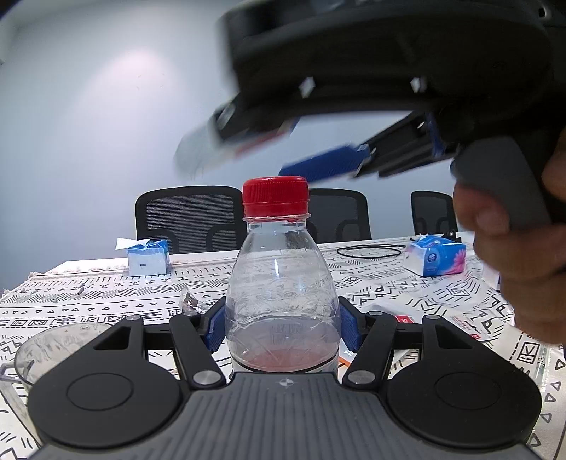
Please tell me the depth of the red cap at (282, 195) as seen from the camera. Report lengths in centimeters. Roughly 11.2 centimeters.
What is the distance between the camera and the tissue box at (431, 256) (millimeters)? Close to 534 millimeters.
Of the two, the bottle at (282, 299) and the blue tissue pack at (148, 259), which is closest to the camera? the bottle
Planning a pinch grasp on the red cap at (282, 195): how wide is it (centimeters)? 1.7 centimeters or so.
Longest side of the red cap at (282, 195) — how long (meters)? close to 0.030 meters
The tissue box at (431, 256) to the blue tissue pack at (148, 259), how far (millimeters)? They're about 682 millimeters apart.
